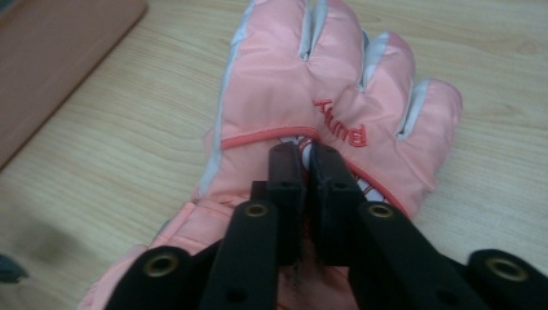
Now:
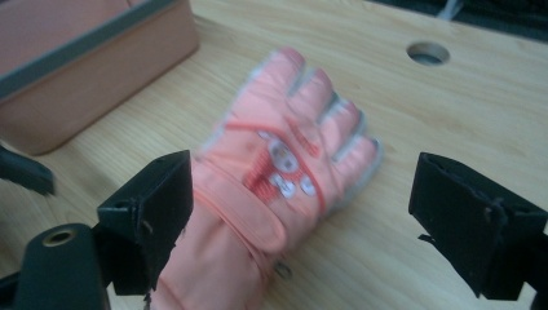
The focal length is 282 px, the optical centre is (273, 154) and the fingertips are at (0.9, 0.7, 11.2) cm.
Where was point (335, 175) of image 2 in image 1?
[411, 155]
